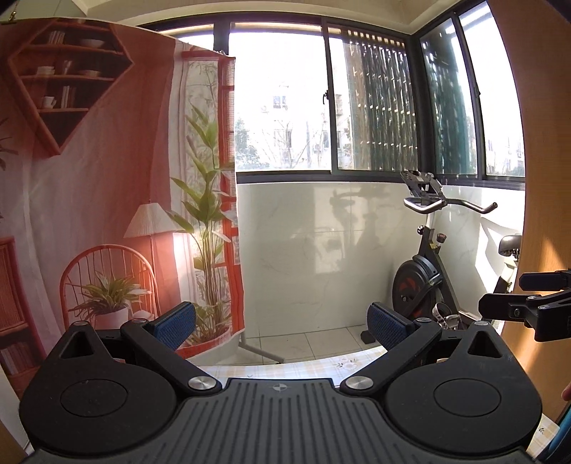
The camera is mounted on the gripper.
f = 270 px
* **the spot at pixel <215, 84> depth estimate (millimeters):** 1058
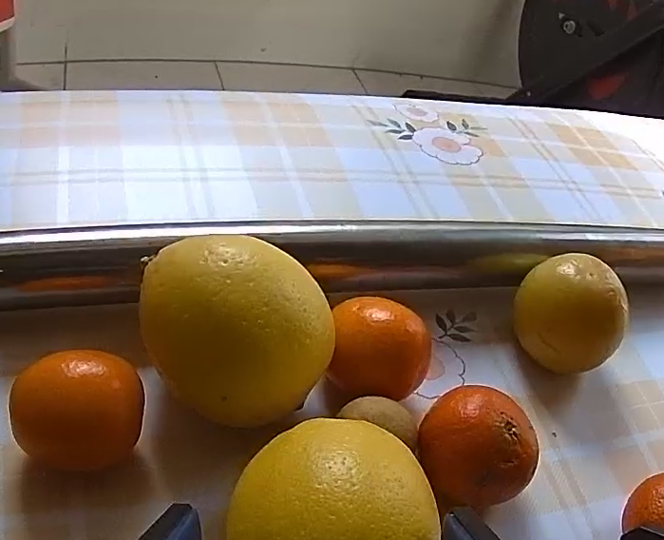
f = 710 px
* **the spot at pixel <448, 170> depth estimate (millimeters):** 350
